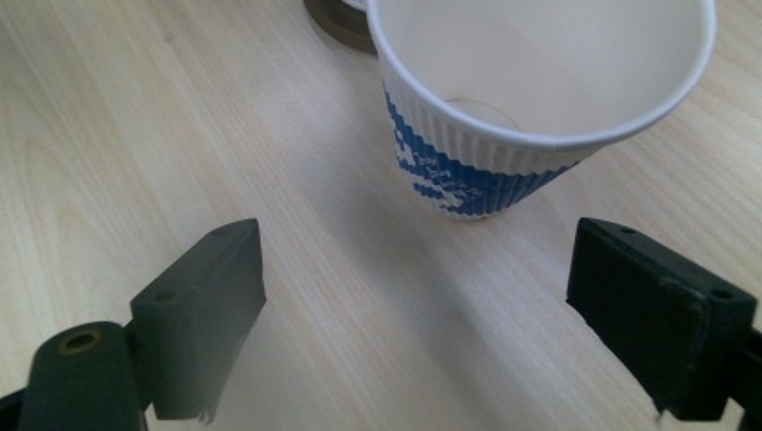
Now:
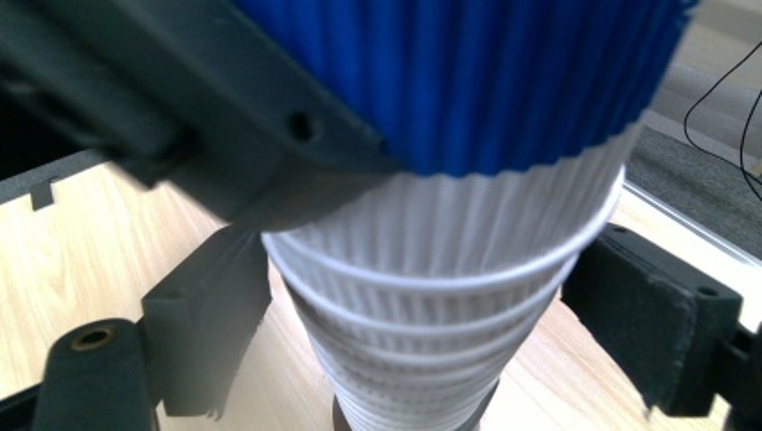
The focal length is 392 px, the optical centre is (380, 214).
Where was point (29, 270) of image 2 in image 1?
out of view
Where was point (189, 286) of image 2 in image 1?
on the gripper
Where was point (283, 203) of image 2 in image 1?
moved
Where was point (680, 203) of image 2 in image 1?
out of view
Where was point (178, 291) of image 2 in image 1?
on the gripper
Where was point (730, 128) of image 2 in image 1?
out of view
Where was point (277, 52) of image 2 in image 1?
moved
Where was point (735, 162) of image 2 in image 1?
out of view
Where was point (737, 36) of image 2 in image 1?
out of view
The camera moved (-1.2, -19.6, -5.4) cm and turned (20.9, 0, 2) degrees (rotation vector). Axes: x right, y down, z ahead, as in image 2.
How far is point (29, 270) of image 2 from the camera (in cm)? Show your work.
Match in image 1: out of view, so can't triangulate
Estimated depth ≈ 38.8 cm
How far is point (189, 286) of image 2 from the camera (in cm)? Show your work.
Match in image 1: it moves with the camera, so can't triangulate
Estimated depth ≈ 6.5 cm
